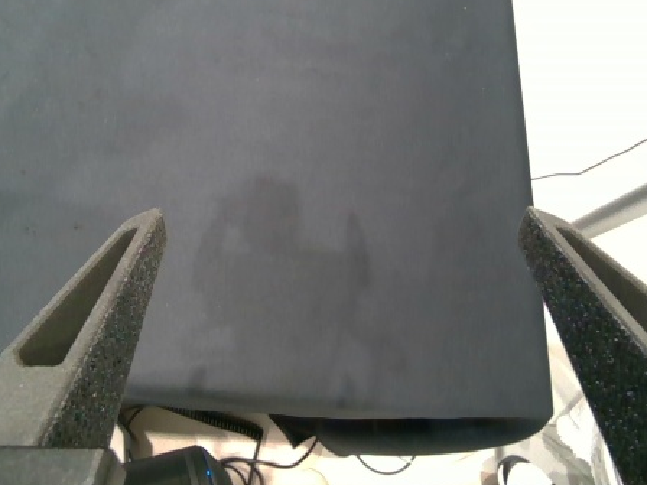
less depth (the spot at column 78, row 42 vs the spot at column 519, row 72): spot at column 78, row 42
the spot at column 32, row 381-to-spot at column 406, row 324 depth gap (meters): 0.296
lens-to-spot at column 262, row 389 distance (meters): 0.329
